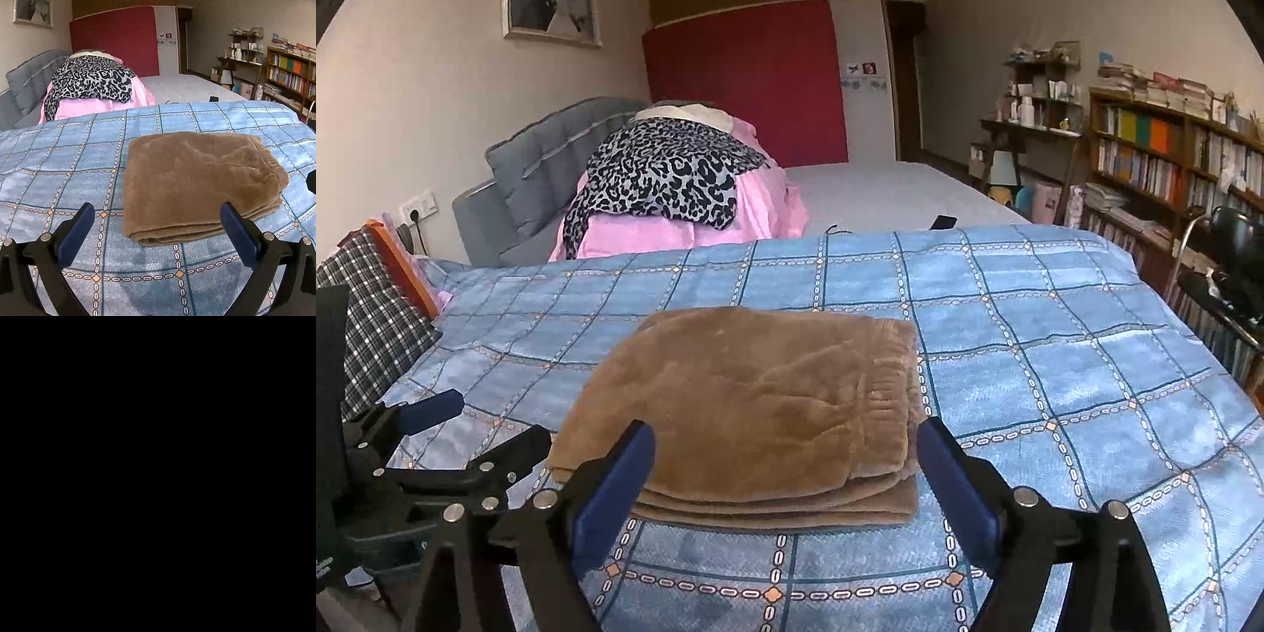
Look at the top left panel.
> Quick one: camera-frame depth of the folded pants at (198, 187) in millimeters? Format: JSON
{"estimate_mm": 230}
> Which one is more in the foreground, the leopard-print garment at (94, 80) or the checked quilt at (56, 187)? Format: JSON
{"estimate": "checked quilt"}
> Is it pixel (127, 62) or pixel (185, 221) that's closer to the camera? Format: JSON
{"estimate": "pixel (185, 221)"}
